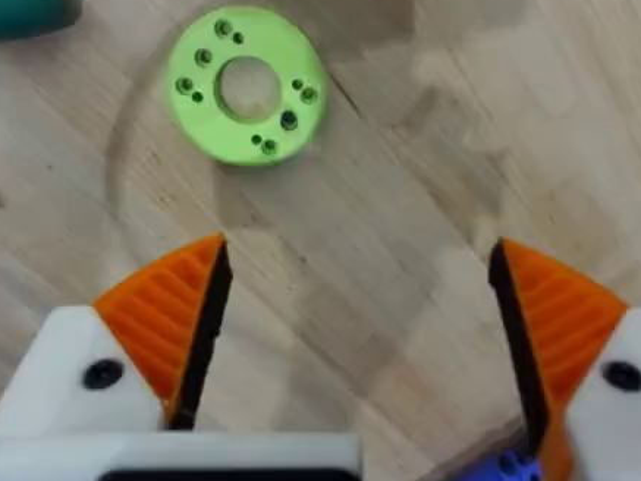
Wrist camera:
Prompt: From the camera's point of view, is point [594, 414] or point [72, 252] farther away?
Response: Point [72, 252].

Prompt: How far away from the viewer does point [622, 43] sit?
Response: 0.326 metres.

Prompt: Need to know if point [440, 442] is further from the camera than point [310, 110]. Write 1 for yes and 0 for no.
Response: 1

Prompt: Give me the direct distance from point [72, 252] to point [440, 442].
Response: 0.315 metres.

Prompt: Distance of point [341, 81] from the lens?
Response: 0.324 metres.

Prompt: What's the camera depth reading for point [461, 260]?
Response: 0.377 metres.

